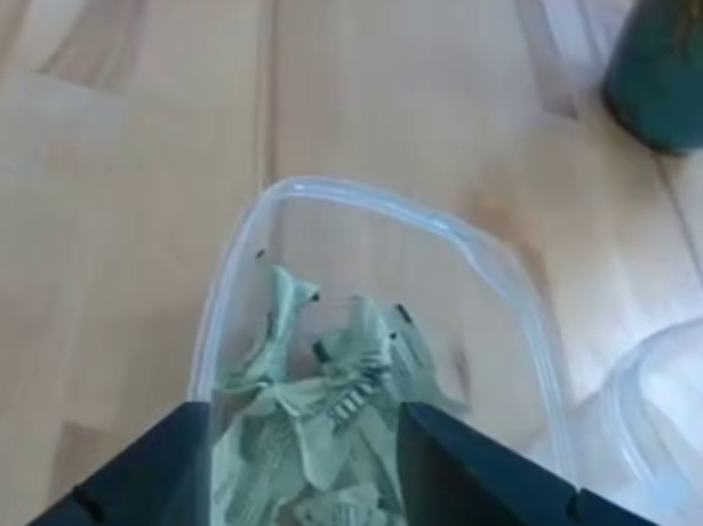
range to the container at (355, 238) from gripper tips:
16.1 centimeters
